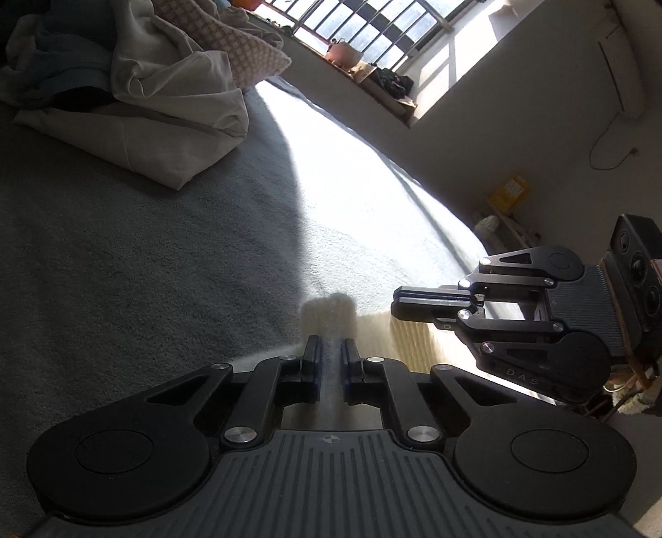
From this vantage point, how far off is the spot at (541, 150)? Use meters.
1.63 m
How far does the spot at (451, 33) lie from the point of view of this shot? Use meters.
1.65 m
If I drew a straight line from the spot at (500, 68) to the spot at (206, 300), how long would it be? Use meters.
1.95 m
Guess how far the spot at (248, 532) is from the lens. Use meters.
0.03 m
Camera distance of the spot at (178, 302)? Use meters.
0.16 m
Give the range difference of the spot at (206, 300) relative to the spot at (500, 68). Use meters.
-1.13 m
